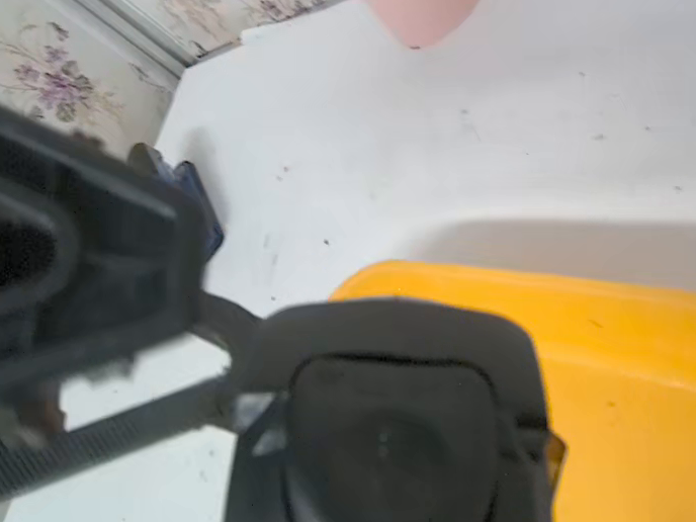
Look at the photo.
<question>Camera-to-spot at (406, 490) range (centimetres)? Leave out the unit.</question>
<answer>7.1</answer>
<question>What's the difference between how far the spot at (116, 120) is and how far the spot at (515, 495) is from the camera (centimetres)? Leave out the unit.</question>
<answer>76.2</answer>
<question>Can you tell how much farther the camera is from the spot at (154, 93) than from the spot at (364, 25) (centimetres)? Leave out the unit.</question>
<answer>28.1</answer>
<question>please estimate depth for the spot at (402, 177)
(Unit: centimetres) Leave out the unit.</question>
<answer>47.4</answer>
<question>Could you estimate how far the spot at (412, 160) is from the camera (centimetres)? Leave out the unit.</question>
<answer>47.3</answer>
